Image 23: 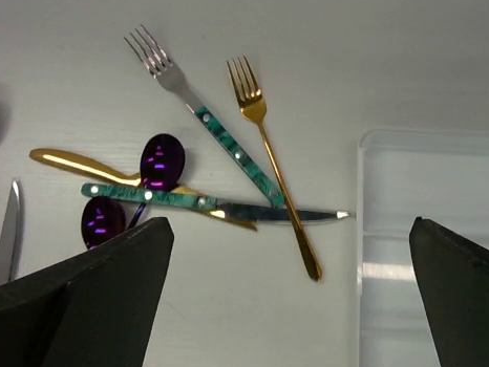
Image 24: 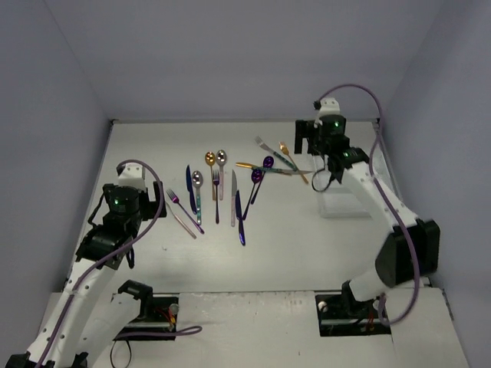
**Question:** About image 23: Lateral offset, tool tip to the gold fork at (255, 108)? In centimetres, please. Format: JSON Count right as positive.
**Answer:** {"right_cm": -3.2}

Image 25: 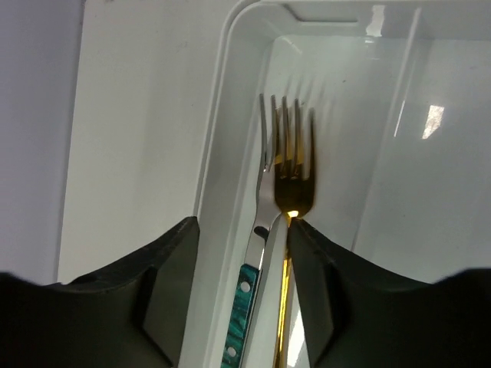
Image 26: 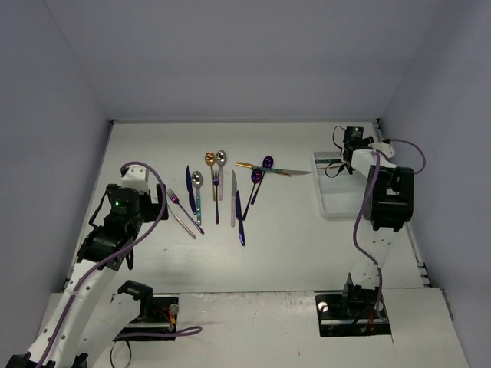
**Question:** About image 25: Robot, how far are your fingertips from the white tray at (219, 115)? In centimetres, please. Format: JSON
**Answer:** {"result_cm": 5.7}

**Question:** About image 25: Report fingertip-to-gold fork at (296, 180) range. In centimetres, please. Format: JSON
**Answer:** {"result_cm": 4.0}

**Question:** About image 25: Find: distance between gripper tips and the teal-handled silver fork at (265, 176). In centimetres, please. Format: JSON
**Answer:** {"result_cm": 4.0}

